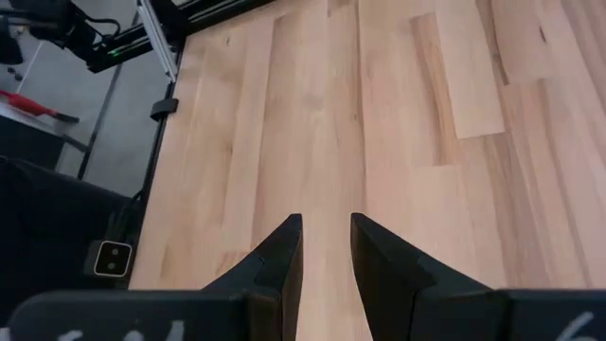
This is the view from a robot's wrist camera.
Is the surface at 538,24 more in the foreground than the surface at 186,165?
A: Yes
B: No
A

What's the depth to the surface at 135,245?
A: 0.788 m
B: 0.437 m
B

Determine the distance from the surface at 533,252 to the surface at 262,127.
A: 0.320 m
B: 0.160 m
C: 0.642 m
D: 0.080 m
A

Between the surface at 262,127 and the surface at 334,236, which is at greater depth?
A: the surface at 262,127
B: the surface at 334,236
A

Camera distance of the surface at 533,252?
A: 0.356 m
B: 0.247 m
B

